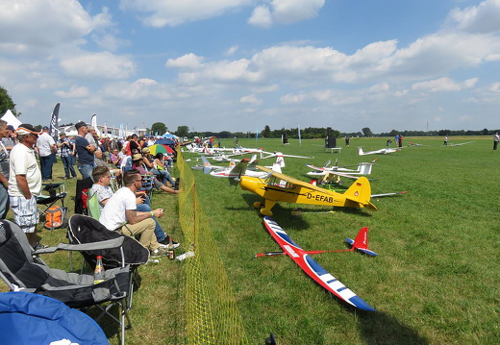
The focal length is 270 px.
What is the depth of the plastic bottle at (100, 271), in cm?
310.0
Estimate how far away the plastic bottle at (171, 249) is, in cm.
467.6
